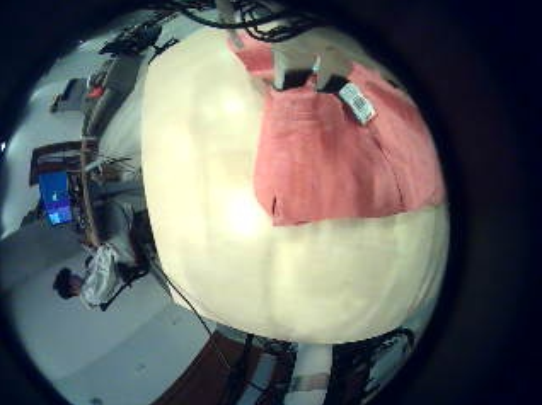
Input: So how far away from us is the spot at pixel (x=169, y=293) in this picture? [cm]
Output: Around 116.7 cm
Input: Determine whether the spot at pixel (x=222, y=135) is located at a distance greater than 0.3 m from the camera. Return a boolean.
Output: False
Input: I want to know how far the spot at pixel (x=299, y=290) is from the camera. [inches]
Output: Around 6.8 in
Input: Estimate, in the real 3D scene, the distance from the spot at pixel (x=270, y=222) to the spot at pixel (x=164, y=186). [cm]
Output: Around 20.1 cm
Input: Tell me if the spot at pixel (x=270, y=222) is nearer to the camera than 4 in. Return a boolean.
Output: False
